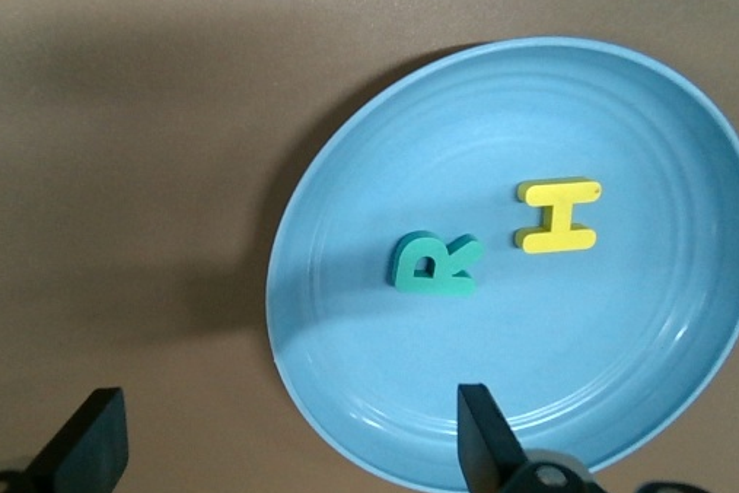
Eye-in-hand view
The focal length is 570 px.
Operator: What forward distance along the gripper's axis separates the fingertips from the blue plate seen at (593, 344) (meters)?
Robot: around 0.086 meters
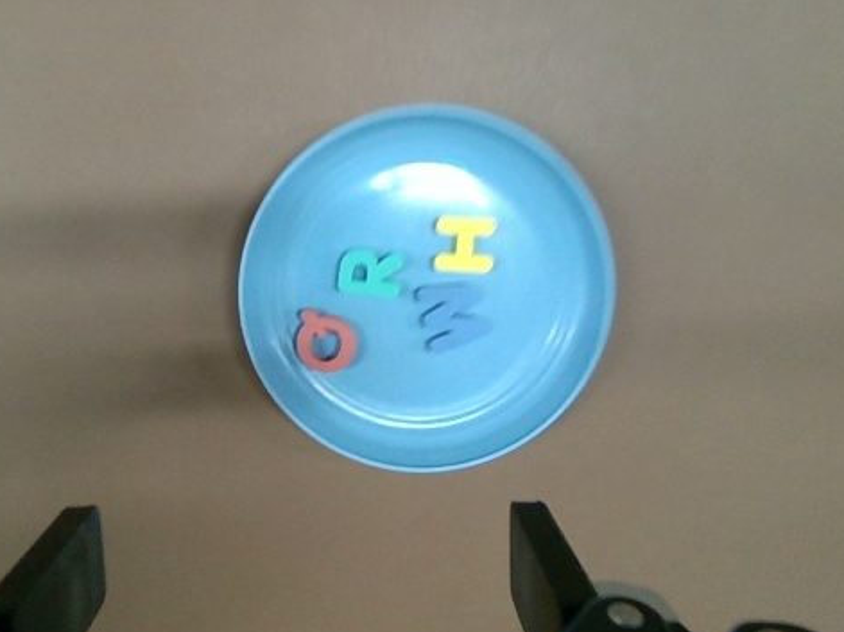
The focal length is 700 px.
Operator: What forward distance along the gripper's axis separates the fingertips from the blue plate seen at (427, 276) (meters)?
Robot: around 0.225 meters
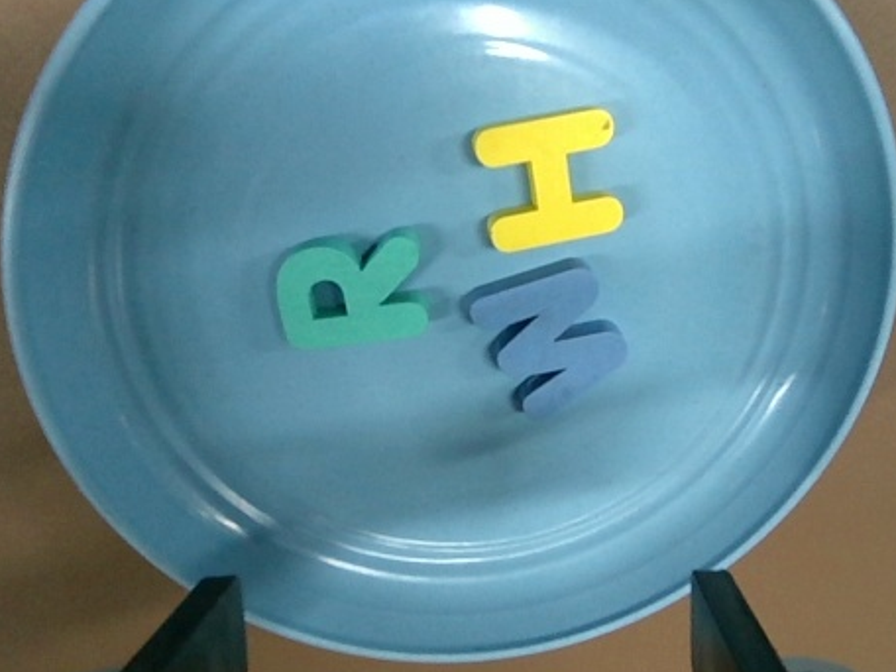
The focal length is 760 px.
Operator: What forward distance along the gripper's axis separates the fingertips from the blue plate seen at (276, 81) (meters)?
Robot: around 0.012 meters
